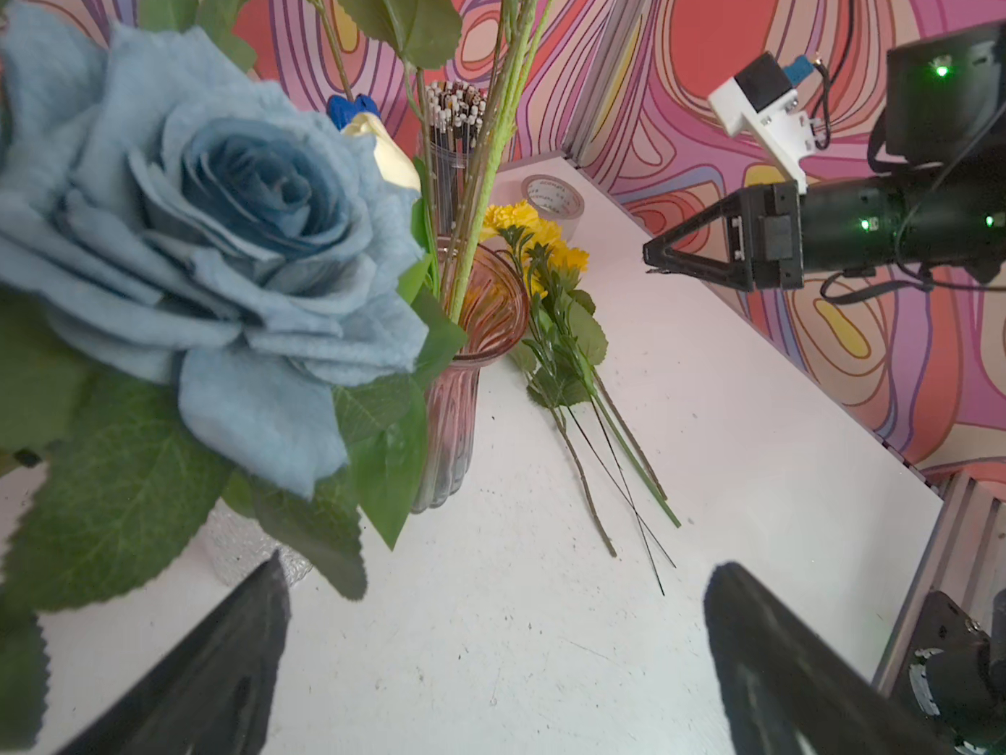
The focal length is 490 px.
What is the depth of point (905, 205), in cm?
30.4
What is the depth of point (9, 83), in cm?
8.6
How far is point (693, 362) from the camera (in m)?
0.62
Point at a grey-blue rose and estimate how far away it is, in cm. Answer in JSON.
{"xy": [199, 225], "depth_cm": 8.6}
